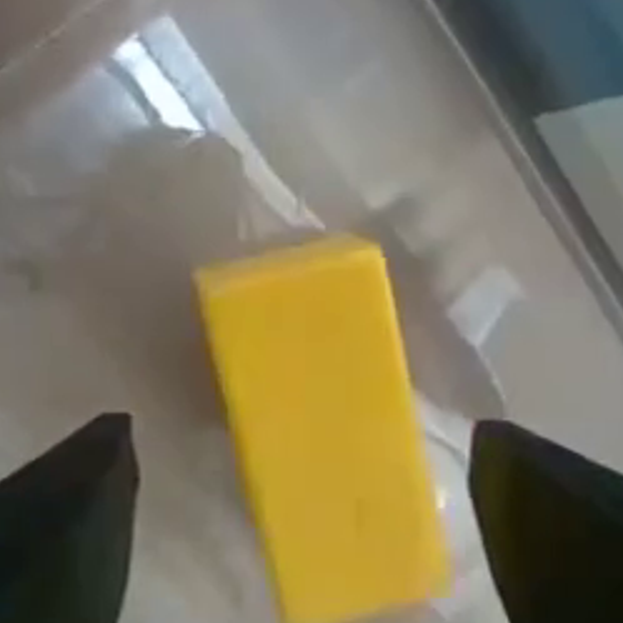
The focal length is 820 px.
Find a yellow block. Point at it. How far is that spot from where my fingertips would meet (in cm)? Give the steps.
Where the fingertips would meet: at (310, 450), depth ~ 10.9 cm
Yellow block: at (301, 319), depth ~ 12.4 cm
Forward = object depth - fingertip depth = 12.4 - 10.9 = 1.5 cm
Right of the fingertips ~ 0.0 cm
Down from the fingertips ~ -1.7 cm
Distance = sqrt(forward**2 + right**2 + down**2) = sqrt(1.5**2 + 0.0**2 + (-1.7)**2) = 2.3 cm
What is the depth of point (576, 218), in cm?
15.8
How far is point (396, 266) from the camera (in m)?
0.160
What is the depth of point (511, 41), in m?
0.142
